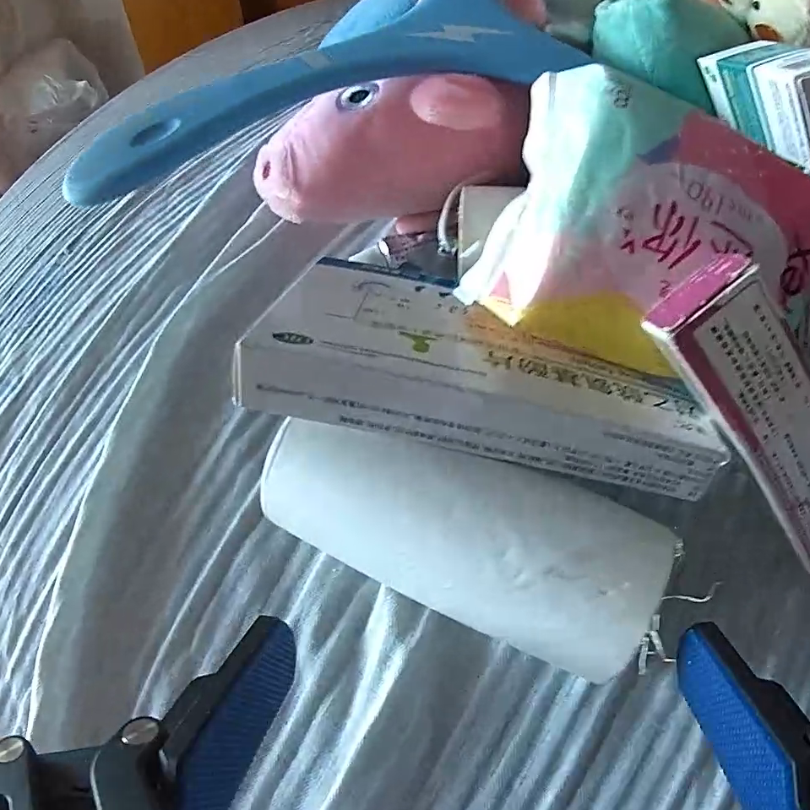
The white roll at pixel x=513, y=552 is roughly 4 cm across.
The distance between the lens and the white roll at pixel x=513, y=552 is 11 cm.
